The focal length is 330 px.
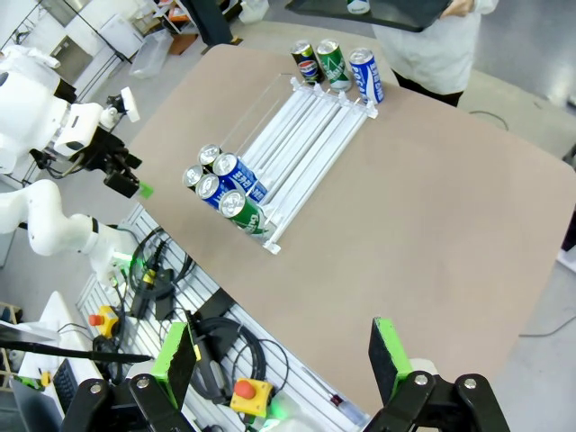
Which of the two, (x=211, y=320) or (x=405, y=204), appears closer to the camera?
(x=405, y=204)

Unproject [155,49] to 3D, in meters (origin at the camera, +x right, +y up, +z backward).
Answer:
(-1.346, 1.747, -2.777)

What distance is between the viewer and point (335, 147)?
2.227 feet

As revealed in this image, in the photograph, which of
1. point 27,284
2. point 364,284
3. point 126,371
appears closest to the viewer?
point 364,284

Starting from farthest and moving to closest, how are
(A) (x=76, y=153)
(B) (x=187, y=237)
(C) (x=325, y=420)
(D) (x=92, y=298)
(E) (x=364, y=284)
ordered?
(D) (x=92, y=298), (B) (x=187, y=237), (C) (x=325, y=420), (E) (x=364, y=284), (A) (x=76, y=153)

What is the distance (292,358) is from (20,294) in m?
3.765

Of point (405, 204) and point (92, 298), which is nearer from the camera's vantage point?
point (405, 204)

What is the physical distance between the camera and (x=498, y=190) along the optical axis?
0.519 m

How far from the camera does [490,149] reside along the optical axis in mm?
550

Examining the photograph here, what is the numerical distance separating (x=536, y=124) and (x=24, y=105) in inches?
79.83

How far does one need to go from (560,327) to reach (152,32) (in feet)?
14.398

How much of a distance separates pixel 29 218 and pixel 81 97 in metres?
3.885

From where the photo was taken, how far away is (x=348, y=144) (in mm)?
676

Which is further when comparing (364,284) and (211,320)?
(211,320)

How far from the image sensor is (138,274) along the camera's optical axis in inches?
37.65

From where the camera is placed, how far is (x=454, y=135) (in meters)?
0.589

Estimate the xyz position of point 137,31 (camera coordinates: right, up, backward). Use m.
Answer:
(-1.796, 2.277, -3.102)

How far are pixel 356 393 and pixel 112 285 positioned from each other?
2.701 feet

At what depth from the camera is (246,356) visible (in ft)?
2.455

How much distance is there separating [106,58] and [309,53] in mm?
4126

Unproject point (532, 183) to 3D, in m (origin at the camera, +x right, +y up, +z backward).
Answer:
(0.460, 0.077, -0.495)

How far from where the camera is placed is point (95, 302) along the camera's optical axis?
1.023 m

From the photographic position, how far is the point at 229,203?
1.815ft
